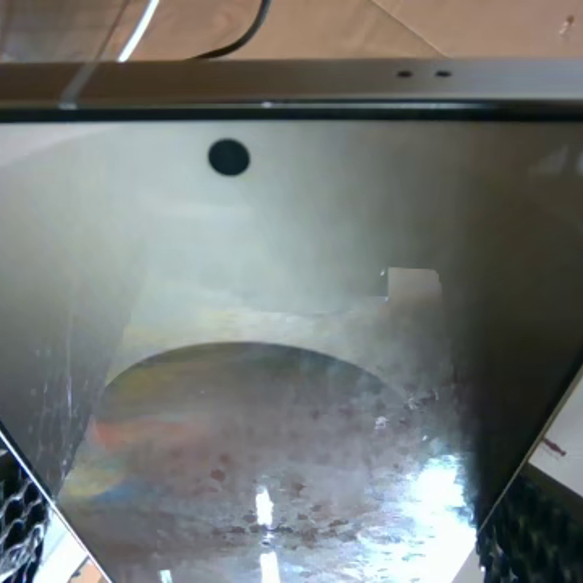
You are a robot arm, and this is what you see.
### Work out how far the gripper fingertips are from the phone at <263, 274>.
5.1 cm in a straight line.

